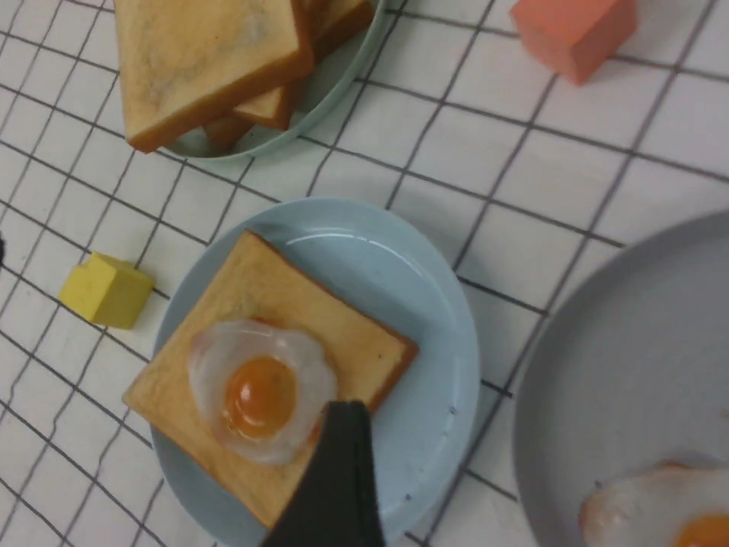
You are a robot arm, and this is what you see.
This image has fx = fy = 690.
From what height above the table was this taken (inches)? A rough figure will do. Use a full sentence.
The lens's height over the table is 12 inches.
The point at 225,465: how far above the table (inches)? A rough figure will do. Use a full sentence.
Measured up from the table, the point at 225,465 is at 1 inch.
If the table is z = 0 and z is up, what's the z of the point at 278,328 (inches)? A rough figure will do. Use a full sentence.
The point at 278,328 is 1 inch above the table.
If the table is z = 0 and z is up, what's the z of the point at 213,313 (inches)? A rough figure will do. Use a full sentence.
Measured up from the table, the point at 213,313 is at 1 inch.
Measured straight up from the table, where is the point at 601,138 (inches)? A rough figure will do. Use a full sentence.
The point at 601,138 is 0 inches above the table.
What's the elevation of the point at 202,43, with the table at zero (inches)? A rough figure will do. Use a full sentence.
Measured up from the table, the point at 202,43 is at 2 inches.
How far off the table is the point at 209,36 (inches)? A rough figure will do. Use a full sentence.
The point at 209,36 is 2 inches above the table.
